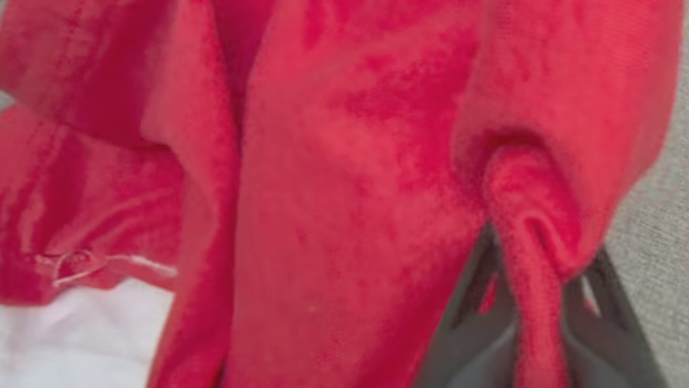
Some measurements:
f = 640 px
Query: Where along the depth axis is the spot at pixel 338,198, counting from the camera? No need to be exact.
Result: Somewhere near 12 cm.
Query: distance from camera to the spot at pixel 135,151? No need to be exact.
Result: The depth is 18 cm.
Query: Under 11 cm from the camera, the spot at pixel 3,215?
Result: no
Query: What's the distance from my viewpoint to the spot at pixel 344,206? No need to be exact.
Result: Maybe 12 cm.
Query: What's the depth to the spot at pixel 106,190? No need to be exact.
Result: The spot at pixel 106,190 sits about 19 cm away.
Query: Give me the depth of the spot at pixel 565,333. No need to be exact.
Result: It's about 8 cm away.
